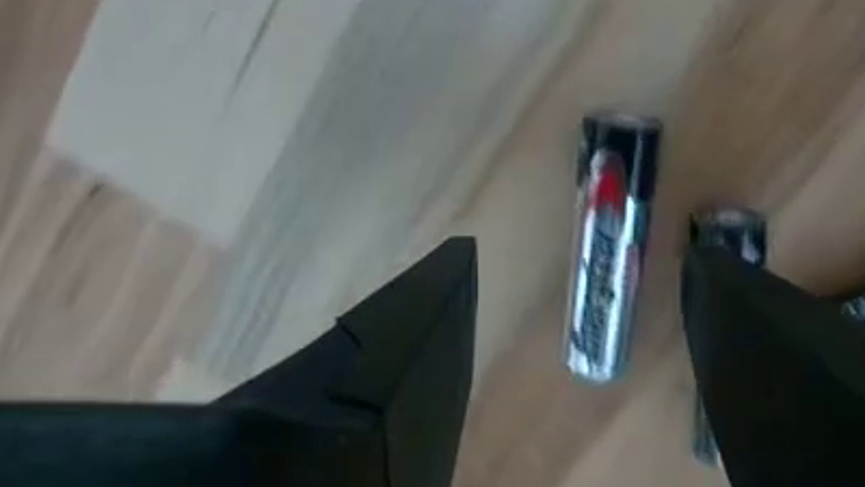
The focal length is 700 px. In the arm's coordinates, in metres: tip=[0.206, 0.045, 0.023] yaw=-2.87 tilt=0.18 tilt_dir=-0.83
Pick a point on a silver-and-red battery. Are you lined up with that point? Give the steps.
Silver-and-red battery: at (610, 269)
Going straight down, the gripper lands at: (583, 241)
Offset right in the image ≈ 0.005 m
Offset up in the image ≈ -0.005 m
Image right, in the arm's axes = (cos(yaw), sin(yaw)) = (cos(-2.87), sin(-2.87)) = (-0.963, -0.268)
Image up, in the arm's axes = (-sin(yaw), cos(yaw)) = (0.268, -0.963)
Move = offset right × image right + offset up × image up = 0.005 × (-0.963, -0.268) + (-0.005) × (0.268, -0.963) = (-0.006, 0.003) m
New position = tip + move = (0.206, 0.045) + (-0.006, 0.003) = (0.200, 0.048) m
Distance to move = √((-0.006)² + 0.003²) = 0.007 m
Lined up (within 0.02 m)? 0.007 < 0.02, so yes
